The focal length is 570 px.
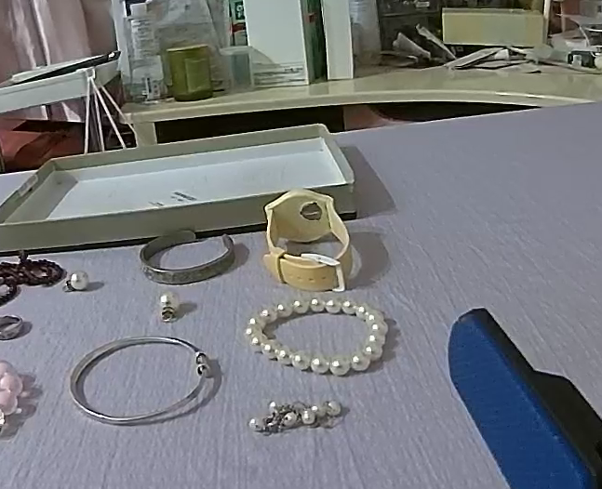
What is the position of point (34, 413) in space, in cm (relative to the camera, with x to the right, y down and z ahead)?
(-12.6, 8.7, 25.2)

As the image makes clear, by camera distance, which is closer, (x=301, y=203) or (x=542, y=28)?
(x=301, y=203)

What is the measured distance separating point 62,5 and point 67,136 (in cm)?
33.7

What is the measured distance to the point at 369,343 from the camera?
28.6 cm

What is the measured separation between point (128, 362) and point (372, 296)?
141mm

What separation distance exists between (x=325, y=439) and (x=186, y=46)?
0.884 metres

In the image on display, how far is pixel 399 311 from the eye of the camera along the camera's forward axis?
0.315m

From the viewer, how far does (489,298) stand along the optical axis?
0.315 metres

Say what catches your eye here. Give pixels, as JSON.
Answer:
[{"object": "pearl bracelet", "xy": [316, 337]}, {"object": "yellow watch", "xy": [301, 243]}, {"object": "flat gray tray", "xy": [178, 193]}, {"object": "thin silver bangle", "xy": [139, 380]}]

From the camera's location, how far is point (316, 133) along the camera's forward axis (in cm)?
58.9

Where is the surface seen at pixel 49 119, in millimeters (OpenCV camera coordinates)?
(-548, -267, 1150)

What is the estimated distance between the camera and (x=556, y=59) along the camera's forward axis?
3.215ft

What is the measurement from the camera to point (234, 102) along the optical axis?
92.8cm

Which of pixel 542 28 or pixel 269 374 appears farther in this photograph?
pixel 542 28

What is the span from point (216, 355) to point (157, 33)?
81.2cm

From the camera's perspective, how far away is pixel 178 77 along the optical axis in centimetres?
95.7

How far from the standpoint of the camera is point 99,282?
1.227 ft

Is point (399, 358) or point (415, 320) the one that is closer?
point (399, 358)
